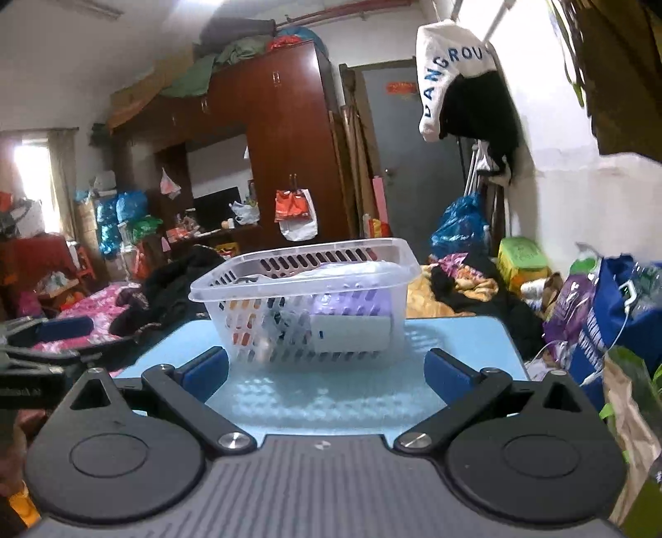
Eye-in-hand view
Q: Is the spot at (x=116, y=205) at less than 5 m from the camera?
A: yes
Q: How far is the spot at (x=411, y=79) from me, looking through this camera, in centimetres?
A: Close to 233.3 cm.
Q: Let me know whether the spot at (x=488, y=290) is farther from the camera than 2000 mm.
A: no
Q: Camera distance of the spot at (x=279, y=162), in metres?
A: About 2.546 m from the camera.
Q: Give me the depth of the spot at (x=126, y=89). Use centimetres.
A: Around 263.4 cm.
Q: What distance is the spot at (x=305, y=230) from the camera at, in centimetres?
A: Roughly 261.1 cm.
